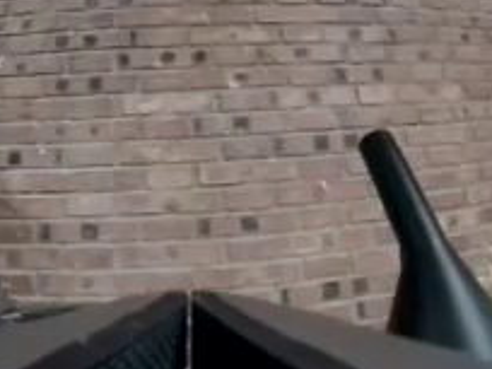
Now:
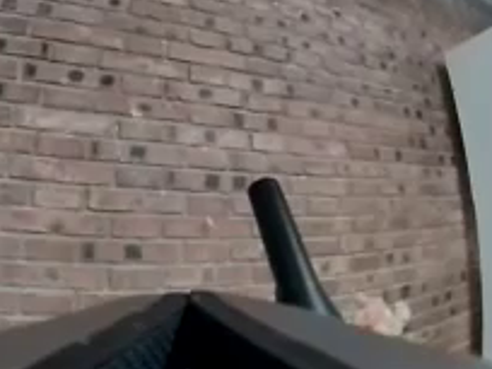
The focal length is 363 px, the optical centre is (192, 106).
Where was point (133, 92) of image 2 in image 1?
[227, 64]
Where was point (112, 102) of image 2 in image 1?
[207, 77]
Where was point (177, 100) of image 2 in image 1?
[273, 64]
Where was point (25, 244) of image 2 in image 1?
[143, 226]
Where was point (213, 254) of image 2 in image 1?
[331, 218]
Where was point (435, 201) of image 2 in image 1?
out of view
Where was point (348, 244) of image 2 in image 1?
[475, 194]
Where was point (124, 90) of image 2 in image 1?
[217, 63]
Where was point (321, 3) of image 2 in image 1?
out of view
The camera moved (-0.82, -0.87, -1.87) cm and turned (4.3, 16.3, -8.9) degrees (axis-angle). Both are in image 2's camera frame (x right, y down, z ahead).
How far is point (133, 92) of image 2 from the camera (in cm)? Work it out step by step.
Match in image 1: (227, 64)
Lens distortion: small
Without the rotation = (227, 64) rotated by (-4.3, -16.3, 8.9) degrees = (127, 89)
Parallax in x = 127 - 133 = -6 px, too small to triangulate
Estimated depth ≈ 91.5 cm
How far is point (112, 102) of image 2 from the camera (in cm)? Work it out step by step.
Match in image 1: (207, 77)
Lens distortion: small
Without the rotation = (207, 77) rotated by (-4.3, -16.3, 8.9) degrees = (105, 98)
Parallax in x = 105 - 112 = -7 px, too small to triangulate
Estimated depth ≈ 88.6 cm
